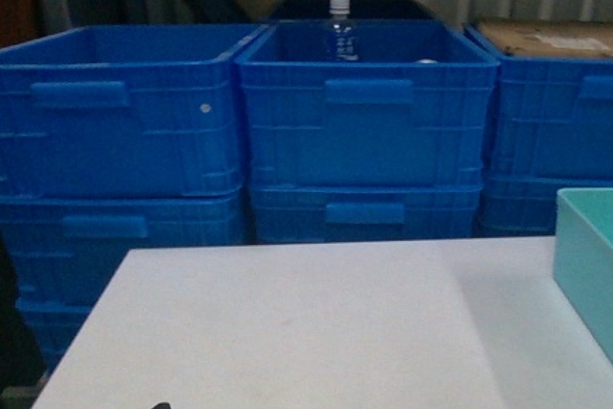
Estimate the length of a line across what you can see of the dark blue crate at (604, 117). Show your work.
True size ≈ 15.7 cm
Edges: (602, 178), (606, 60)
Apparent size = sqrt((606 - 602)^2 + (178 - 60)^2) = 118 px
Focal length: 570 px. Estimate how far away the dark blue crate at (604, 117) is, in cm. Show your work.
Depth = focal length * true size / apparent size = 570 * 15.7 / 118 = 75.8 cm
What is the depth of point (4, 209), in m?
0.710
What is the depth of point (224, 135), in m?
0.690
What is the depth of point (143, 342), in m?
0.542
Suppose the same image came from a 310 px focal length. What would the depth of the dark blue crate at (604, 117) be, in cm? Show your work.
Depth = focal length * true size / apparent size = 310 * 15.7 / 118 = 41.2 cm
